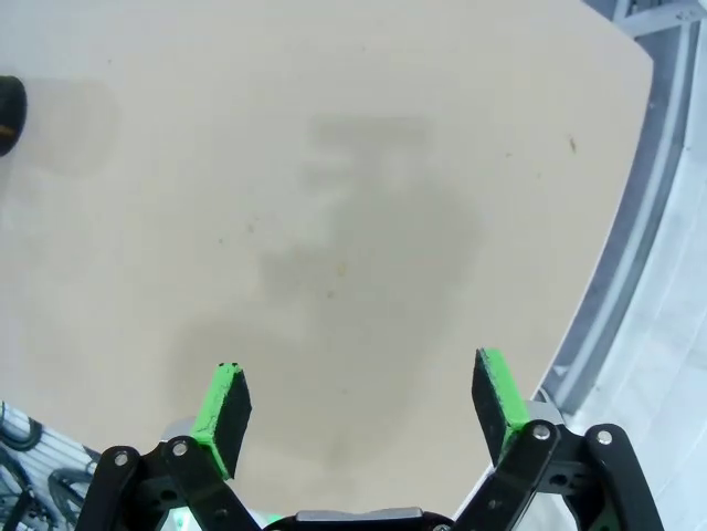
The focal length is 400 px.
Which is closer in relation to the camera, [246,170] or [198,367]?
[246,170]

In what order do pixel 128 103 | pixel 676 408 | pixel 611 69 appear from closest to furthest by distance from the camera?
pixel 128 103
pixel 611 69
pixel 676 408

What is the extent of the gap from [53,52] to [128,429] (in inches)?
14.75

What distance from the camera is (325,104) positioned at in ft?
0.945

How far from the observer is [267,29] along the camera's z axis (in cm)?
26.8

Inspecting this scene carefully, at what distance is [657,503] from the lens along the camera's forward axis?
0.729 meters

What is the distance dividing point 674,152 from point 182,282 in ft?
5.114

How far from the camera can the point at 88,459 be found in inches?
20.45

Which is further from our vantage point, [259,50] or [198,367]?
[198,367]

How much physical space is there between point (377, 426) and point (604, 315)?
124.6 centimetres

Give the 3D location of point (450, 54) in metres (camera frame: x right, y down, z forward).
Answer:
(0.078, -0.176, 0.285)

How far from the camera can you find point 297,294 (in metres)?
0.325

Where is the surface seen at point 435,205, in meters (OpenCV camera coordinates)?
(0.066, -0.055, 0.316)

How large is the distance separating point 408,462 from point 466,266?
0.697ft

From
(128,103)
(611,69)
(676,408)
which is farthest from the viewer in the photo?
(676,408)

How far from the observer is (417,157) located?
30.5 centimetres

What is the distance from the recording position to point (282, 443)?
361 millimetres

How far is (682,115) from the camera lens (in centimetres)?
102.9

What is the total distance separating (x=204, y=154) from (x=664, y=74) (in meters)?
1.625

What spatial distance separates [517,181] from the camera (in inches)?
12.48

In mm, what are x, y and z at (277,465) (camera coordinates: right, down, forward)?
(-77, 193, 368)

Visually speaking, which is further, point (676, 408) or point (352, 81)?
point (676, 408)

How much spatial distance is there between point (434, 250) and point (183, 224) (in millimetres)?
206
